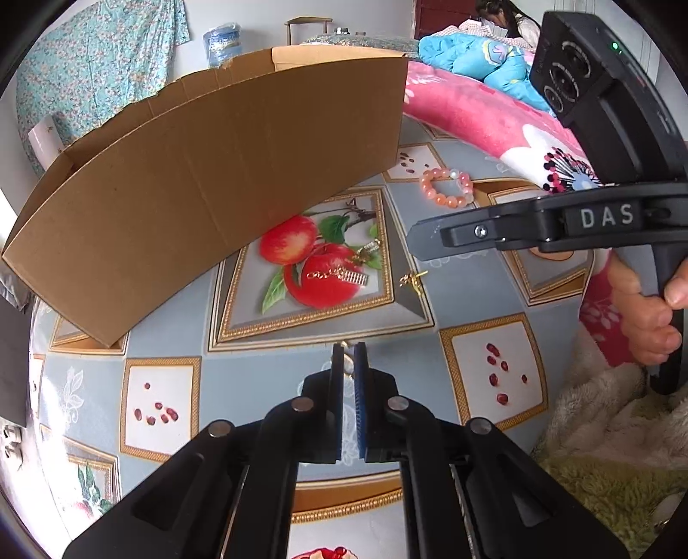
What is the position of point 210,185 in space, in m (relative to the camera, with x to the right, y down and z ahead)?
(-0.074, -0.057, 0.124)

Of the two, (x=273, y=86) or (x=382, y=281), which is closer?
(x=273, y=86)

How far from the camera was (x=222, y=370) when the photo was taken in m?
0.132

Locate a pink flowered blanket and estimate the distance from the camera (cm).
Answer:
(494, 120), 27.2 cm

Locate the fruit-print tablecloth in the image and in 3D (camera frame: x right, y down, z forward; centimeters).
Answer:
(163, 391), at (-10.8, 6.1, 12.2)

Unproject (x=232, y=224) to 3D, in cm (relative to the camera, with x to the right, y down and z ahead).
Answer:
(-7.2, -4.2, 15.6)

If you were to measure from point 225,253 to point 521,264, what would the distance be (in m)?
0.216

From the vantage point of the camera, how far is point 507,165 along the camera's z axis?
0.227 meters

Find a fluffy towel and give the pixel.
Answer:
[602,430]

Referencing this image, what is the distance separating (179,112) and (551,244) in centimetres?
15.8

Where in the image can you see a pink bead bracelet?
(447, 186)

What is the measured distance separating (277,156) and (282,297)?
0.284 ft

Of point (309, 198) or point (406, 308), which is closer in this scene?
point (406, 308)

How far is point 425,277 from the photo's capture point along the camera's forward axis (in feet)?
0.534

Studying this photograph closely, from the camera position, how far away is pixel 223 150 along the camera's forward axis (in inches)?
4.50

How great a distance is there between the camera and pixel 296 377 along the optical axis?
13.0 centimetres

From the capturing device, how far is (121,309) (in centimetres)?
12.6

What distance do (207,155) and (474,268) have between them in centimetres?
17.8

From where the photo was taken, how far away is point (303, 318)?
14.9 centimetres

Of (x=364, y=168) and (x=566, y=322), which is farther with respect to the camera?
(x=364, y=168)

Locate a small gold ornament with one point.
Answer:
[346, 366]

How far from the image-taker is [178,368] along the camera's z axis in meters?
0.130

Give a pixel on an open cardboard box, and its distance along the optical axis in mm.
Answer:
[214,181], 124 mm
